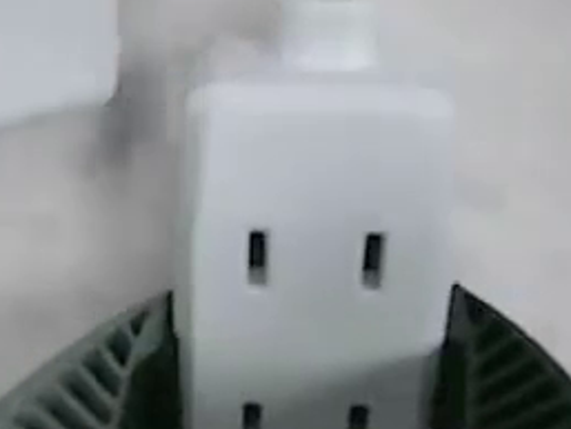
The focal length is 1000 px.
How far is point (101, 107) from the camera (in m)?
0.119
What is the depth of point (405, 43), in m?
0.117
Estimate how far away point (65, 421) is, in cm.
10.2
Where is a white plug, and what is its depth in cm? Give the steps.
Location: (314, 274)
Edges: (182, 232), (446, 238)
Apparent span = sqrt((446 - 182)**2 + (238 - 232)**2) = 264 px
Real span ~ 2.7 cm
Depth = focal length * real span / apparent span = 1000 * 2.7 / 264 = 10.2 cm
